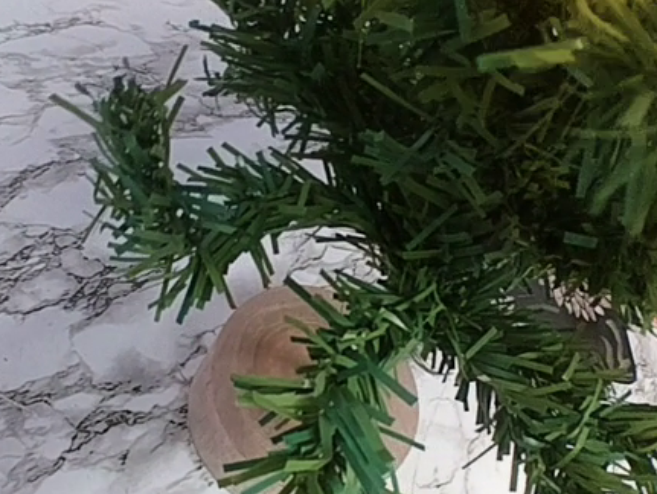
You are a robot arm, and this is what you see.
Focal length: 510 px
Give the depth of point 147,468 relative to the camera.
a) 22 centimeters b) 97 centimeters c) 46 centimeters
Answer:
a
Taking depth into account, what's the distance between point 147,468 and point 28,388?
a) 12 centimeters b) 20 centimeters c) 4 centimeters d) 7 centimeters
Answer:
d
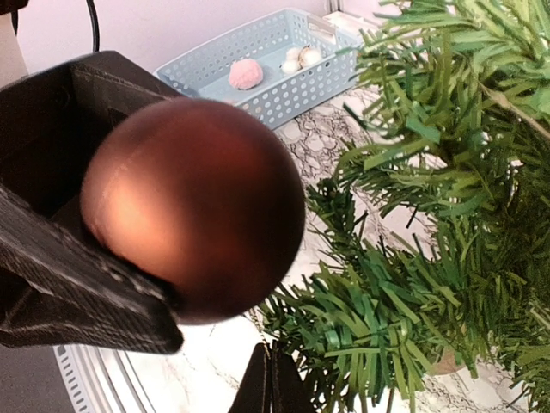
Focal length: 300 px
Give the depth of point 75,382 relative to the camera.
a) 30 centimeters b) 15 centimeters
Answer:
a
Taking depth into account, what's the distance between point 75,382 and point 278,395?
a) 12 centimeters b) 75 centimeters c) 22 centimeters d) 40 centimeters
Answer:
d
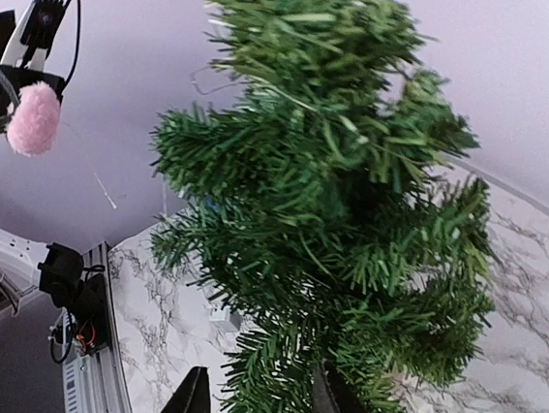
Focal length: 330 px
Give the depth of point 28,349 relative to the camera.
a) 51 centimeters b) 96 centimeters
Answer:
a
Taking depth into account, what's the distance between point 88,202 and point 378,278?
a) 115 centimeters b) 71 centimeters c) 186 centimeters
Answer:
b
